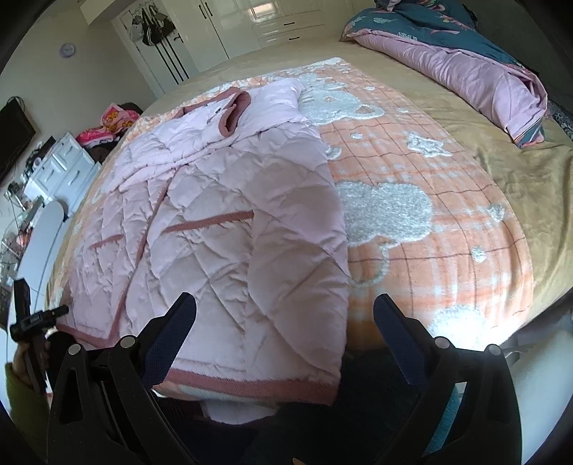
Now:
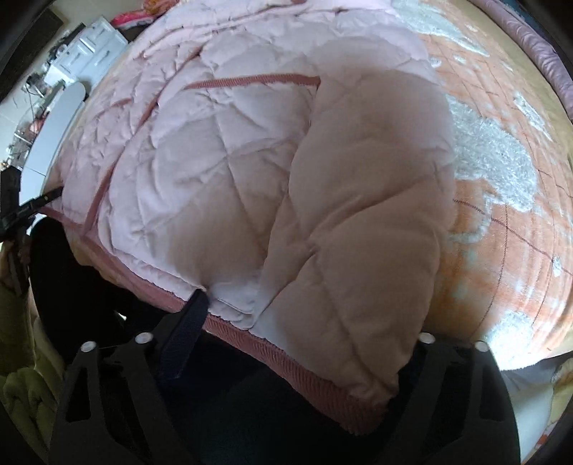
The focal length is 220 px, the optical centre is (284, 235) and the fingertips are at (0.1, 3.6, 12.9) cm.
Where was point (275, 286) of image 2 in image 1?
[255, 348]
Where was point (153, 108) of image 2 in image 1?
[145, 245]
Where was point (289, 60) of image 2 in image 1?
[231, 199]
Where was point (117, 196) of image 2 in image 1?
[137, 315]
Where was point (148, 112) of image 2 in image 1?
[141, 249]
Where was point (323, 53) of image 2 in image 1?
[252, 188]
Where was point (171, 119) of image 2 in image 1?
[164, 257]
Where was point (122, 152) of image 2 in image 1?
[130, 282]
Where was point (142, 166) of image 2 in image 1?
[152, 292]
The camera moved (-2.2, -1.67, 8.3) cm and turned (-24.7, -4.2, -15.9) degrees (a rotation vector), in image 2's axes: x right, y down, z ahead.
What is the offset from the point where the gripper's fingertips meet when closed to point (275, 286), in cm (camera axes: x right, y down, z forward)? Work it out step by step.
Same point in image 1: (255, 348)
Lens distortion: too large to triangulate
Estimated depth ≈ 10.4 cm
Right of the camera = (x − centre x) × depth / focal length = (275 − 284) × 10.4 / 220 = -0.4 cm
Down from the camera = (y − centre y) × depth / focal length = (286 − 235) × 10.4 / 220 = 2.4 cm
From the fingertips = (right, down, depth) − fingertips = (-0.4, 2.4, 10.4) − (0.1, 3.6, 12.9) = (-0.5, -1.2, -2.5) cm
Would closing now pinch that exact spot? maybe
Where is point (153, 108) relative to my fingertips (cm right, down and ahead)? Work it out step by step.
Same point in image 1: (145, 245)
Lens distortion: too large to triangulate
Estimated depth ≈ 17.8 cm
Right of the camera ≈ -14.2 cm
Down from the camera ≈ -13.8 cm
From the fingertips = (right, down, depth) − fingertips = (-14.2, -13.8, 17.8) − (0.1, 3.6, 12.9) = (-14.3, -17.4, 4.9) cm
Would closing now pinch that exact spot? no
